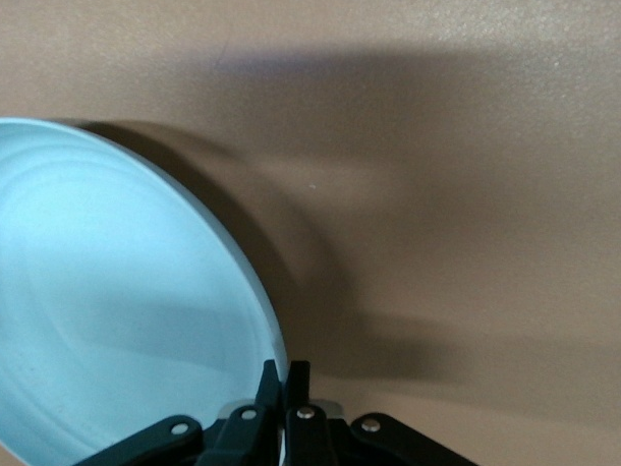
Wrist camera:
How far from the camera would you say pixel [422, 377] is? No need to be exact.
16 cm

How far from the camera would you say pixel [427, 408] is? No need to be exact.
17 cm

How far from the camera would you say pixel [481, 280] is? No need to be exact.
14 cm

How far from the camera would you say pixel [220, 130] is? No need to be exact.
15 cm

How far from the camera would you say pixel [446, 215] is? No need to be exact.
14 cm

